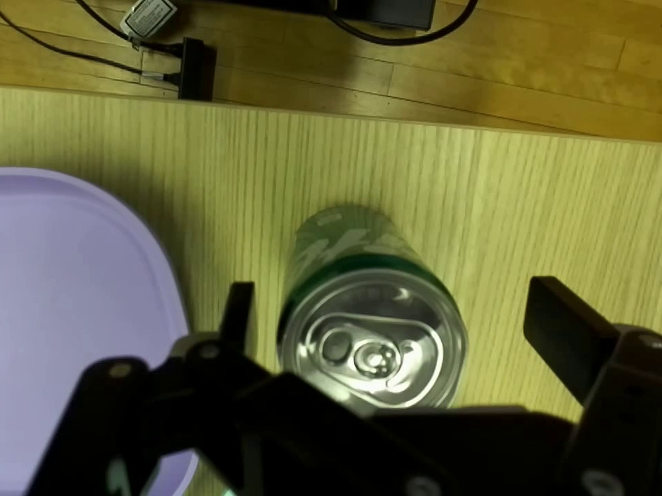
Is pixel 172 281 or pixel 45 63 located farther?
pixel 45 63

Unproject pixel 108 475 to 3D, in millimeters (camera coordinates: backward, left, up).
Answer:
(-79, 36, -37)

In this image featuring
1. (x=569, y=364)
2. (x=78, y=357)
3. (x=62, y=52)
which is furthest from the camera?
(x=62, y=52)

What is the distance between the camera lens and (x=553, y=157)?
237 millimetres

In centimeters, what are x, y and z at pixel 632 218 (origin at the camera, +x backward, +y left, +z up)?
(-24.7, -14.0, 1.4)

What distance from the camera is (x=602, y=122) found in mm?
976

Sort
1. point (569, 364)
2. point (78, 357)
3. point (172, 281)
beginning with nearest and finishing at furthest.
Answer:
1. point (569, 364)
2. point (172, 281)
3. point (78, 357)

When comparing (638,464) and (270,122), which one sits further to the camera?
(270,122)

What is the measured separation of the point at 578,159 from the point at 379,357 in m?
0.151

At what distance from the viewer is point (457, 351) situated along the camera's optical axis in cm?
15.0

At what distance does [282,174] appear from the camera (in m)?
0.231

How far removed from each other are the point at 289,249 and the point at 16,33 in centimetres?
94.2

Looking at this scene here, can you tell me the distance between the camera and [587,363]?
13.4cm

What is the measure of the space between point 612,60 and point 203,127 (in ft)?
3.159

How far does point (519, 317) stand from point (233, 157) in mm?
159

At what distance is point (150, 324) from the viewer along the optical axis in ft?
0.793

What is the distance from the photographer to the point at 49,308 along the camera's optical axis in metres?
0.236

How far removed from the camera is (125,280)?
0.774ft

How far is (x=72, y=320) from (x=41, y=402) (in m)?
0.048

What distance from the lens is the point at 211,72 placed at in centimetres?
90.4

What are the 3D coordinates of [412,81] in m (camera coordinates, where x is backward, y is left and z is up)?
(-0.933, -0.146, 0.303)

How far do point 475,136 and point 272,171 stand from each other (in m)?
0.093

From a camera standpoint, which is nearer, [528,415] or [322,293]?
[528,415]
